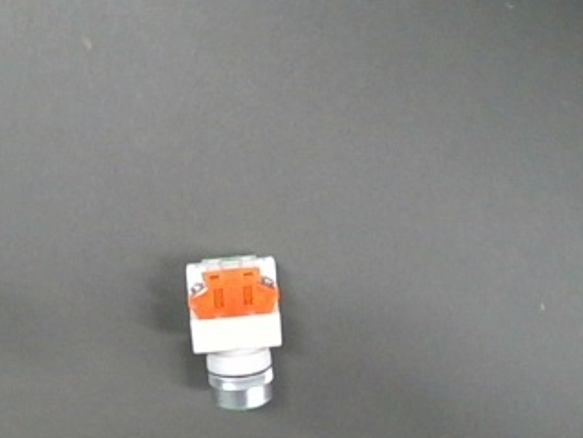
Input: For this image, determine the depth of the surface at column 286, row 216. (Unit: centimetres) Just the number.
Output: 31.1
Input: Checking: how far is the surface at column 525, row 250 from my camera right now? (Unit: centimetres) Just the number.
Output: 32.4
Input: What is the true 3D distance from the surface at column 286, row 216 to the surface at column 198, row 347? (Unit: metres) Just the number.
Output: 0.069
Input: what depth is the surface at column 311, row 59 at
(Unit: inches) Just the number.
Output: 12.0
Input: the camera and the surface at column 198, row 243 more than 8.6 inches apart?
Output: yes
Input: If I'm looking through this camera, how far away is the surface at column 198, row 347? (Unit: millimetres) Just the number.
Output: 285
